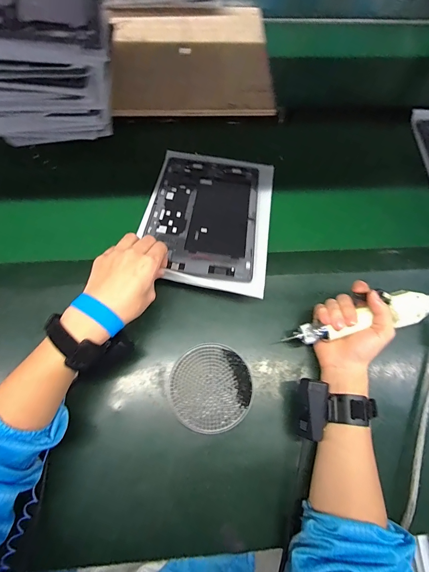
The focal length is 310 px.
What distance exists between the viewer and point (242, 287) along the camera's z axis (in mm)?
427

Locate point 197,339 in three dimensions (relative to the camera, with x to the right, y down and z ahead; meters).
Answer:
(-0.024, 0.079, 0.451)

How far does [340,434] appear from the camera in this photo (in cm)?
37.7

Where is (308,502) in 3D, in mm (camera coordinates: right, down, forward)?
(112, 259, 368)

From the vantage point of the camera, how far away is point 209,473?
39.4 cm

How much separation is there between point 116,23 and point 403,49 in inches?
28.68

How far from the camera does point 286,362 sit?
44.5cm

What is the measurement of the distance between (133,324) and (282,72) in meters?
0.65

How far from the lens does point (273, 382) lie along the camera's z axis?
17.10 inches

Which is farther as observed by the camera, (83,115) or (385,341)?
(83,115)

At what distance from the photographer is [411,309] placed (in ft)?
1.34

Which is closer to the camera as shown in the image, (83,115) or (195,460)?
(195,460)

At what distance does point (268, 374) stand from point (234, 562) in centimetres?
35.5

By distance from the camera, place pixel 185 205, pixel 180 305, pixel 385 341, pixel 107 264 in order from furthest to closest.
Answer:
pixel 185 205 > pixel 180 305 > pixel 385 341 > pixel 107 264

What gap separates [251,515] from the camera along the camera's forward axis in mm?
381

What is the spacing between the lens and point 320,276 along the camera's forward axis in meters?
0.48

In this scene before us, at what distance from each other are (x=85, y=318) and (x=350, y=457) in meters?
0.34

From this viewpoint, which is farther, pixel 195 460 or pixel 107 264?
pixel 195 460

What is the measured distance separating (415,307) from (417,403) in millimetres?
145

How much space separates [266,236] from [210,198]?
0.393 ft

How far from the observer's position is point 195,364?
42.8cm

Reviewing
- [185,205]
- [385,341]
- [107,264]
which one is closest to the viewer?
[107,264]

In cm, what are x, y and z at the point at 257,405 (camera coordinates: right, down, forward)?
(6.0, 16.6, 42.6)
